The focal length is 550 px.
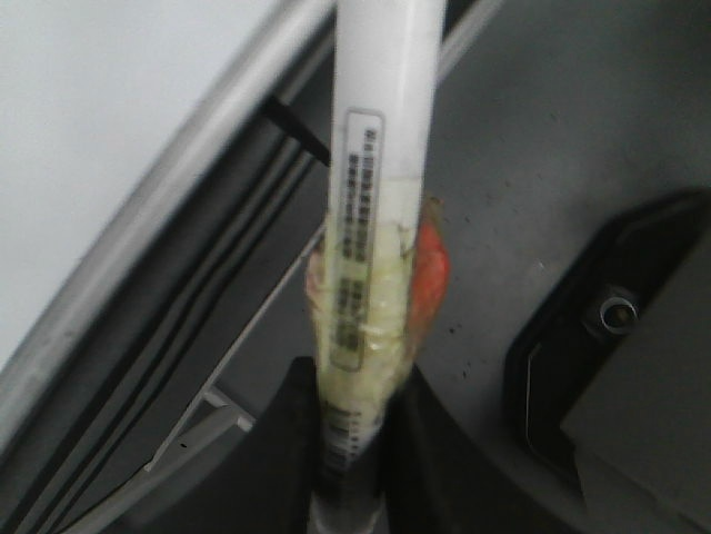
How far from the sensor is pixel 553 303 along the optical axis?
0.932 meters

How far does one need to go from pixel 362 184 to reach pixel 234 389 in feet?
3.354

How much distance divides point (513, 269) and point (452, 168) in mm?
210

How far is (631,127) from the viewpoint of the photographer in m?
0.939

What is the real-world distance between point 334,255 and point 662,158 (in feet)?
3.277

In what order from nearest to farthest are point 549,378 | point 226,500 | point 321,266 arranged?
point 226,500
point 321,266
point 549,378

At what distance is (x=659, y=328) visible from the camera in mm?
734

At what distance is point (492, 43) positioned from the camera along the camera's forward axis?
3.223 ft

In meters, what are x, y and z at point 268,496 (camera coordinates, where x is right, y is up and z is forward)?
(-0.011, -0.031, 0.067)

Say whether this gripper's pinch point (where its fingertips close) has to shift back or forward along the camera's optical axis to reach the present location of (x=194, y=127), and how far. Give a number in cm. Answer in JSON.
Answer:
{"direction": "forward", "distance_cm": 9.8}

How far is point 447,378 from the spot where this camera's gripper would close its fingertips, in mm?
913

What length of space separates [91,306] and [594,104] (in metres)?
0.934

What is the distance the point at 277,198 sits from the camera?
41.2cm

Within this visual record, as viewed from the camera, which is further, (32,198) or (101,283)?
(101,283)

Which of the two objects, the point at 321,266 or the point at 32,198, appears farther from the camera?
the point at 32,198

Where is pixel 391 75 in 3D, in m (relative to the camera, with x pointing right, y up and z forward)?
(0.005, 0.023, 0.076)

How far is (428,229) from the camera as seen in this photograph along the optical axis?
0.104 m

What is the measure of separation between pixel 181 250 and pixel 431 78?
28.4 cm

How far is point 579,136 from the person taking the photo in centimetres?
95.5

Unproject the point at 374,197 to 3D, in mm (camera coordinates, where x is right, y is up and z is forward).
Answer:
(3, 7, 81)

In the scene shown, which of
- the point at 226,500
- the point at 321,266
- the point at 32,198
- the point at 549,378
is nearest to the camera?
the point at 226,500

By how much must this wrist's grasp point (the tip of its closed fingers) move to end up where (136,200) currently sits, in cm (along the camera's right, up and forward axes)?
(-8.5, 5.0, 9.8)

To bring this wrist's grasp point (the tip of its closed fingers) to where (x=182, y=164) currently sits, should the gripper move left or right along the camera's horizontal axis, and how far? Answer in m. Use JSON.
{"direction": "left", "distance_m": 0.068}

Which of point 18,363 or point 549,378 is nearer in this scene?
point 18,363

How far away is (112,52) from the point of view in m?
0.183

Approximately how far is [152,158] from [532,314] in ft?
2.827

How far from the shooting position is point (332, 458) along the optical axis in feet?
0.328
